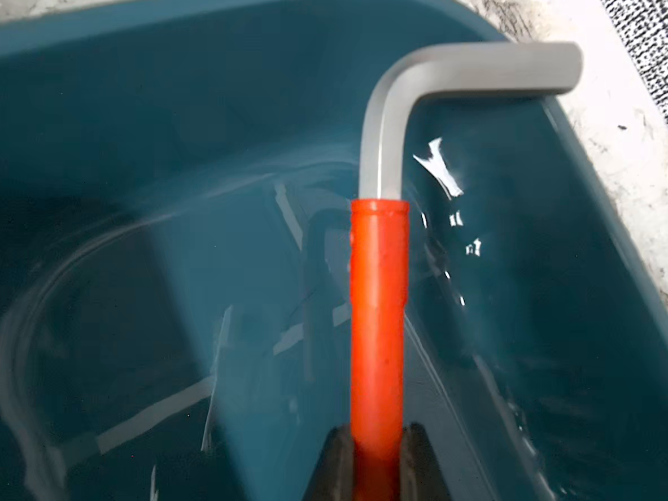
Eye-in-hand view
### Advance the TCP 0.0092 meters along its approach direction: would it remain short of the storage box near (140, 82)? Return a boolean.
True

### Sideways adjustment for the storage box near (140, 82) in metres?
Left 0.050 meters.

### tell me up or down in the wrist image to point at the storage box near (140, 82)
Up.

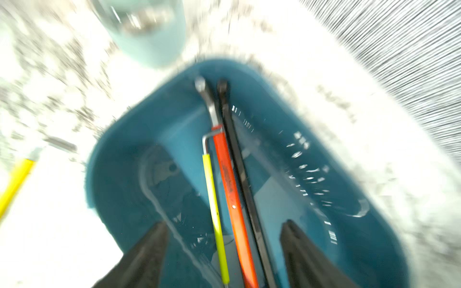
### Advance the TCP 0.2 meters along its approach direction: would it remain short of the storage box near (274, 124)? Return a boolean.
False

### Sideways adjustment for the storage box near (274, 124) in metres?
Right 0.046 meters.

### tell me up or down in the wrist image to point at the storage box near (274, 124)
Up.

